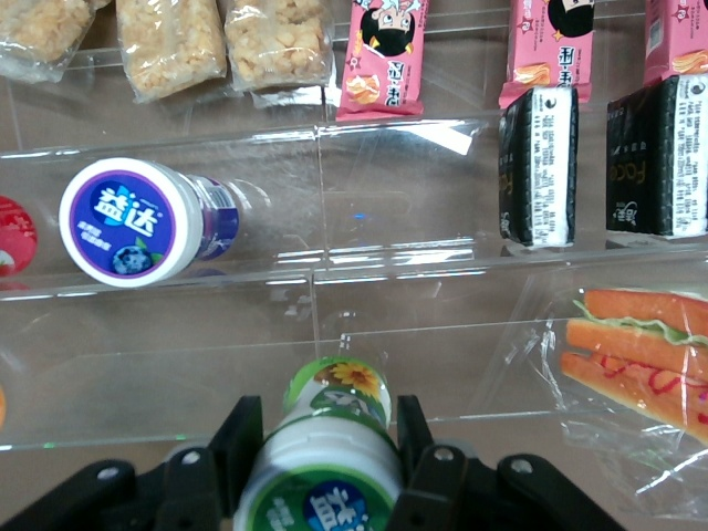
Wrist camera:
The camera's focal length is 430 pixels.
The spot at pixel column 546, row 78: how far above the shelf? about 6.3 cm
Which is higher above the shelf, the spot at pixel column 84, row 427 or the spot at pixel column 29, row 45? the spot at pixel column 84, row 427
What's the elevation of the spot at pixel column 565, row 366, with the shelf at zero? about 14.9 cm
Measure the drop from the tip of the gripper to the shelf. about 19.6 cm
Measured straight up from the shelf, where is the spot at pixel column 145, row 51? about 3.9 cm
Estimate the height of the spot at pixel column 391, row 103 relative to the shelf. about 6.1 cm
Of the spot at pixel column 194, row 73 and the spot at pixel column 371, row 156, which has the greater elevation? the spot at pixel column 194, row 73
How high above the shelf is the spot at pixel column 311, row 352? about 0.0 cm
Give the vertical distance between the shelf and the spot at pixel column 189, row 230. about 16.6 cm
